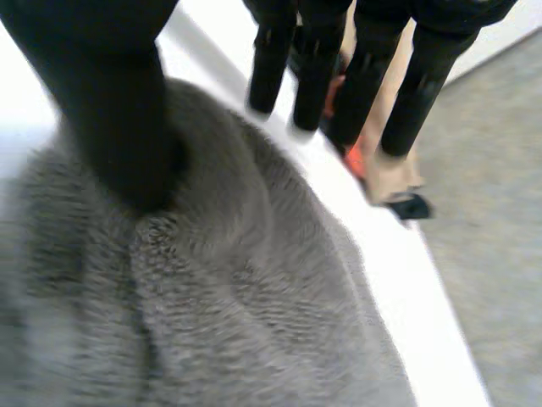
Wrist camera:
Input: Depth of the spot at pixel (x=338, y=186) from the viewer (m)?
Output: around 0.410 meters
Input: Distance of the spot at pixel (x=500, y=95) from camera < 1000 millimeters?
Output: yes
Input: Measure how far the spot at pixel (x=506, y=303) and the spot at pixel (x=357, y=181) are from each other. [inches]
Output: around 14.1 inches
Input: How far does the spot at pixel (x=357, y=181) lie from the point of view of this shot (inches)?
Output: around 19.1 inches
